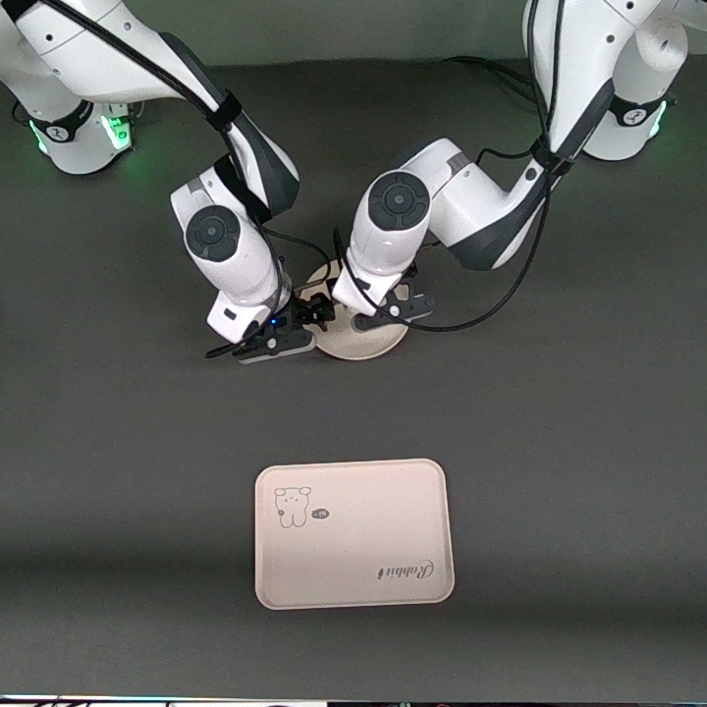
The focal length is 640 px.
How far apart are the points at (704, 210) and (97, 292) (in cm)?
112.5
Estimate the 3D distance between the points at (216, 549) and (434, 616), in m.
0.350
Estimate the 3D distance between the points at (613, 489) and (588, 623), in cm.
20.6
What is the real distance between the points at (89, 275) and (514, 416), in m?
0.802
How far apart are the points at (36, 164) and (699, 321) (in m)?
1.277
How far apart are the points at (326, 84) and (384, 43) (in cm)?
14.4
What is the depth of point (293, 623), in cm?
96.7
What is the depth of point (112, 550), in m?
1.013
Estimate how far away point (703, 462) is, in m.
1.022
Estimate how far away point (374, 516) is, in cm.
101.5
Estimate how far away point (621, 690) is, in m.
0.915
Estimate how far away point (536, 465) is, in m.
1.032
